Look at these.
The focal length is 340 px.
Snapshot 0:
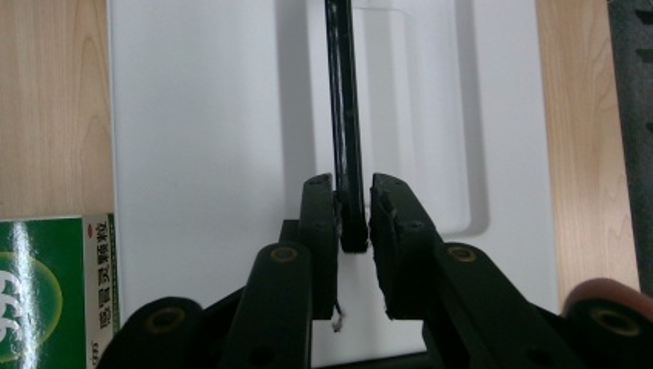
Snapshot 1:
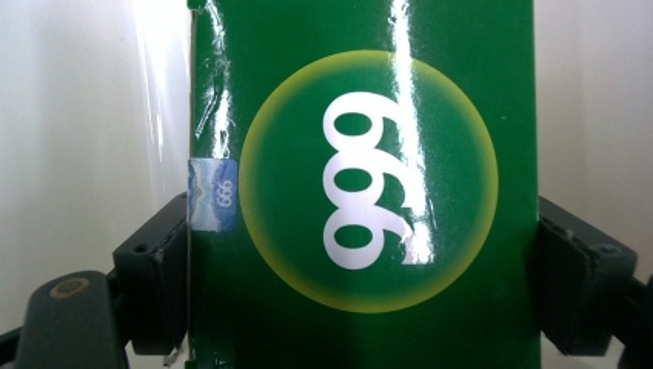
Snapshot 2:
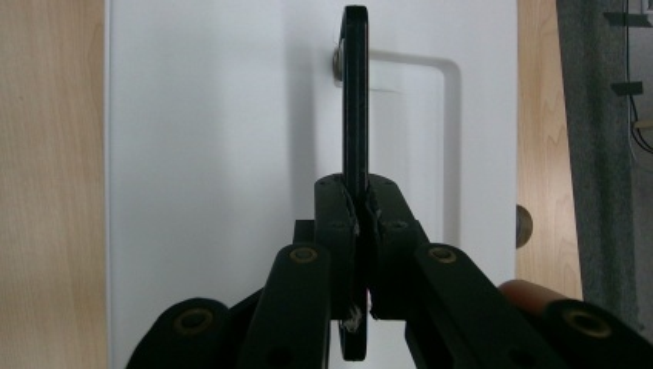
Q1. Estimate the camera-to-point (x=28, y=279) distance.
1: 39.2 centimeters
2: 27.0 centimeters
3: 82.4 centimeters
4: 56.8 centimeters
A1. 2: 27.0 centimeters

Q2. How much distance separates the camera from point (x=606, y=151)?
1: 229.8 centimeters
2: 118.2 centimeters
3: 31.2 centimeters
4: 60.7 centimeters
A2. 2: 118.2 centimeters

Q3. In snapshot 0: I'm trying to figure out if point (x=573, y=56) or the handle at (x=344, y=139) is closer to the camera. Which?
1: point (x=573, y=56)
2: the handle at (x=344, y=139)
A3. 2: the handle at (x=344, y=139)

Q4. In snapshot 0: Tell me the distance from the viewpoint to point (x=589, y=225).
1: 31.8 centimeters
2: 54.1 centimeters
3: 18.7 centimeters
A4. 1: 31.8 centimeters

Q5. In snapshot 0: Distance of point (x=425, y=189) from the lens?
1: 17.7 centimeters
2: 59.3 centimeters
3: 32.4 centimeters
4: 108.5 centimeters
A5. 1: 17.7 centimeters

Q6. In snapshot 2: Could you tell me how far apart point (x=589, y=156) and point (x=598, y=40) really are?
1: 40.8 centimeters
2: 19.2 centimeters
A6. 1: 40.8 centimeters

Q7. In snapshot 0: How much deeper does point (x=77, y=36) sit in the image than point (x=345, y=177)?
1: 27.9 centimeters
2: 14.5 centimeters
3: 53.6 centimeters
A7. 2: 14.5 centimeters

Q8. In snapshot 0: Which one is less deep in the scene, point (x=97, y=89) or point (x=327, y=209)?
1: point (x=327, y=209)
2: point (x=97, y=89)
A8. 1: point (x=327, y=209)

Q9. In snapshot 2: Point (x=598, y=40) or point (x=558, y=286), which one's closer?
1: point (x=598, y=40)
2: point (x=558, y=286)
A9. 2: point (x=558, y=286)

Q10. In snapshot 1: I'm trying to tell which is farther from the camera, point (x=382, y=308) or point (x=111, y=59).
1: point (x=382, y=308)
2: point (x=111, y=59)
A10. 2: point (x=111, y=59)

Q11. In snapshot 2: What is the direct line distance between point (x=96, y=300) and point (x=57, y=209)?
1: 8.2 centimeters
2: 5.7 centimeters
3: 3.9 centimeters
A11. 1: 8.2 centimeters

